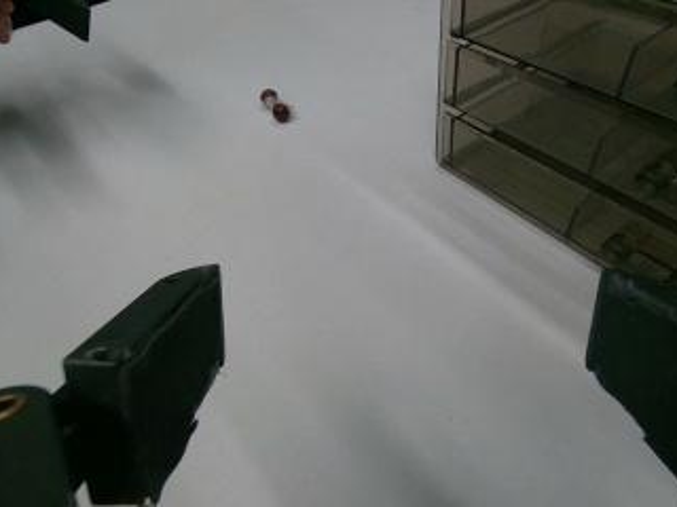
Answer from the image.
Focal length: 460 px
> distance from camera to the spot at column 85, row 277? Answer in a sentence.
The estimated depth of the spot at column 85, row 277 from the camera is 9.1 inches.
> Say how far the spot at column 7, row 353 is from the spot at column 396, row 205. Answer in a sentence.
Measured point to point, the spot at column 7, row 353 and the spot at column 396, row 205 are 7.5 inches apart.
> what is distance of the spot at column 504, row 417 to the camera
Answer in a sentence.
Relative to the camera, the spot at column 504, row 417 sits at a depth of 6.2 inches.
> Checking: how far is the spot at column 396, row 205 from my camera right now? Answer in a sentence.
The spot at column 396, row 205 has a depth from the camera of 9.2 inches.
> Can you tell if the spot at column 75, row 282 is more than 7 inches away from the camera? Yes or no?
yes
